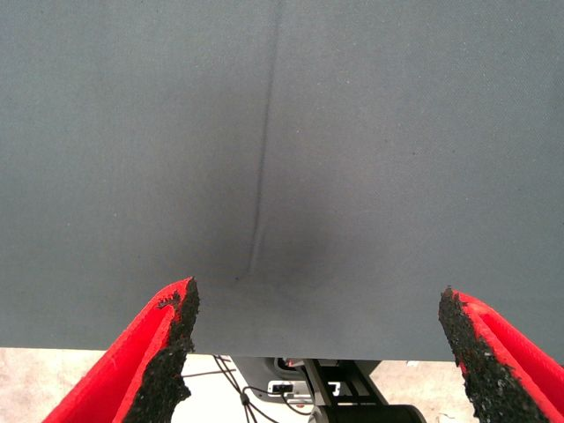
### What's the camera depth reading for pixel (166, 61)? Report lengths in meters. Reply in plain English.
Approximately 0.183 meters.

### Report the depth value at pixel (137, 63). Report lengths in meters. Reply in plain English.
That's 0.182 meters.

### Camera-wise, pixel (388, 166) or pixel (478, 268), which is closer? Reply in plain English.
Looks like pixel (388, 166).

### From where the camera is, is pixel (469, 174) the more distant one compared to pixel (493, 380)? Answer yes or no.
yes

